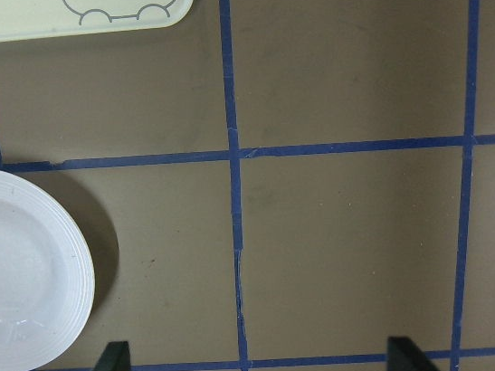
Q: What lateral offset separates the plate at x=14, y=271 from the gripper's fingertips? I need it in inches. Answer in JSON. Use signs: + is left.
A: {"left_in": 9.5}
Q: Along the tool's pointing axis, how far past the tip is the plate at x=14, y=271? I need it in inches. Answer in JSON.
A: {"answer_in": 11.5}
